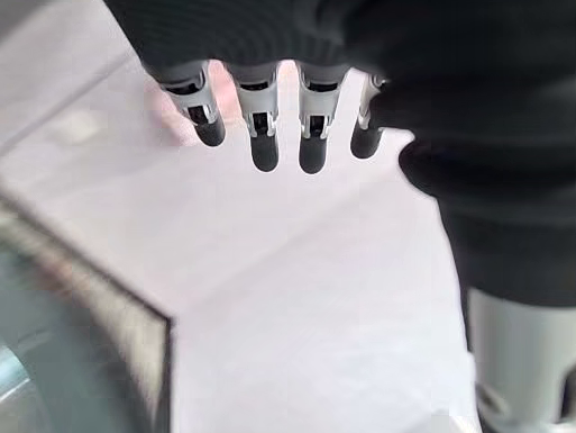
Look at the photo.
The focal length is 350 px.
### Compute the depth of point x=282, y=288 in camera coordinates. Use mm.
Maybe 1066 mm.

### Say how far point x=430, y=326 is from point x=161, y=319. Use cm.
Estimated: 87.4 cm.

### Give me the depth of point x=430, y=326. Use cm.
77.6 cm from the camera.

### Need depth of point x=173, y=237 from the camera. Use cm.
114.5 cm.

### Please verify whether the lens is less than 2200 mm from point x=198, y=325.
Yes.

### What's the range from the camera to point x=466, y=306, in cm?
It's roughly 7.2 cm from the lens.

